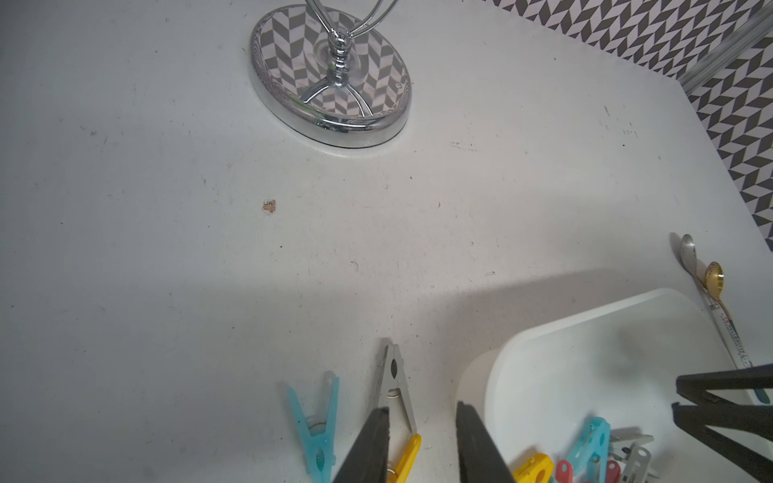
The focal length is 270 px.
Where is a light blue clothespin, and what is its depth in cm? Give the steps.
Pixel: (589, 451)
Endpoints: (572, 447), (608, 451)
Span in pixels = √((608 − 572)² + (451 − 447)²) = 36 px
Actual span ≈ 3.2 cm
Depth = focal length × actual span ÷ span in pixels = 270 × 3.2 ÷ 36 = 24.0 cm
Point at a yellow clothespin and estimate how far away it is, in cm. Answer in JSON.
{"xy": [406, 465], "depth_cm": 17.3}
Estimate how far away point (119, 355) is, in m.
0.153
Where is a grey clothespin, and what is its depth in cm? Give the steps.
Pixel: (393, 388)
Endpoints: (378, 393), (407, 387)
Span in pixels = √((407 − 378)² + (393 − 387)²) = 30 px
Actual span ≈ 2.2 cm
Depth = focal length × actual span ÷ span in pixels = 270 × 2.2 ÷ 30 = 19.8 cm
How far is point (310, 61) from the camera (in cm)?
25.4
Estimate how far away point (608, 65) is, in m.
0.543
